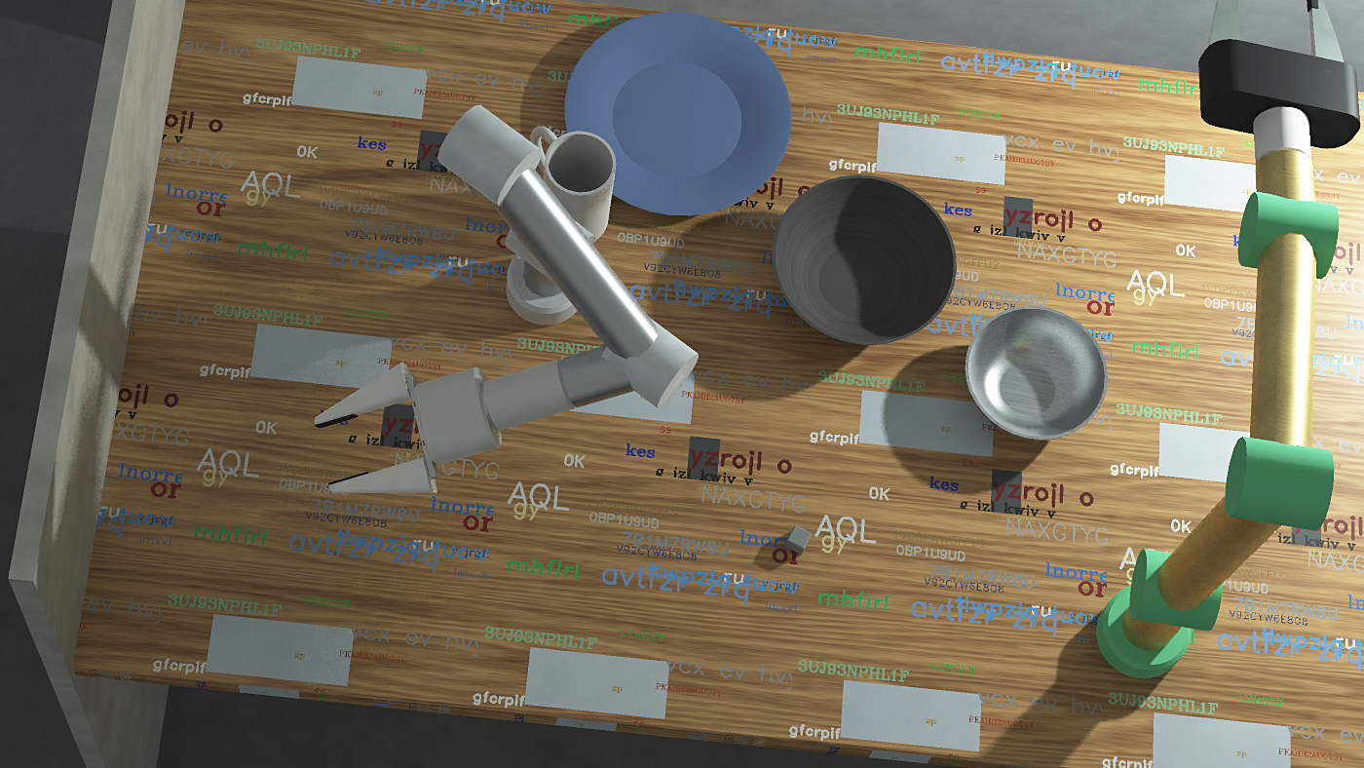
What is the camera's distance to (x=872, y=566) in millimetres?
2663

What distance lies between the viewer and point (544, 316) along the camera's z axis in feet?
8.865

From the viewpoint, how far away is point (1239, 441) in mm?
2223

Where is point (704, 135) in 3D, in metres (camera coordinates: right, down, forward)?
(0.022, -0.241, 2.811)

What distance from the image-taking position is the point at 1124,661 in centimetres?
261.6

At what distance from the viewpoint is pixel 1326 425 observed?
9.043 ft

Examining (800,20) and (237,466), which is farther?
(800,20)

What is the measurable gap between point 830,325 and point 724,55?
0.993ft

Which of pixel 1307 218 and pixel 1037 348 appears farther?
pixel 1037 348

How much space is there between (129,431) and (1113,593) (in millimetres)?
918

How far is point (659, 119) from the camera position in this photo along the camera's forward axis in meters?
2.813

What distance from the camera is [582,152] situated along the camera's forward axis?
271.2cm

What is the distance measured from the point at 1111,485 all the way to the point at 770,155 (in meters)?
0.456

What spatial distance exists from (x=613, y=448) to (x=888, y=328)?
0.941ft

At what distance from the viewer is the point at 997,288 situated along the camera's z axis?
2781mm

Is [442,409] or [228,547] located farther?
[228,547]

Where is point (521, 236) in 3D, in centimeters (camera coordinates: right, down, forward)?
(-12.9, -11.8, 231.8)
